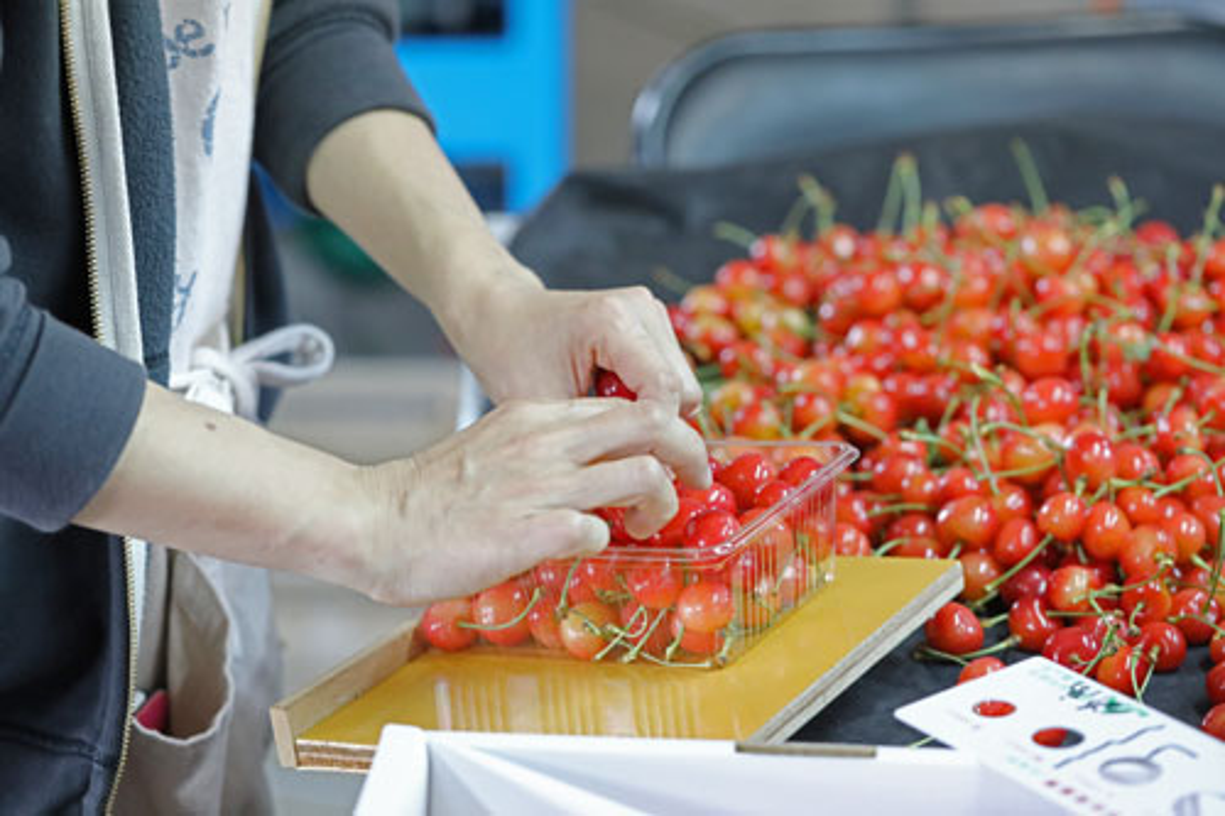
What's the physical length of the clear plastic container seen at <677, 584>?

around 6.7 inches

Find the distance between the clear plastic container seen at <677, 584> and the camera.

around 37.2 inches

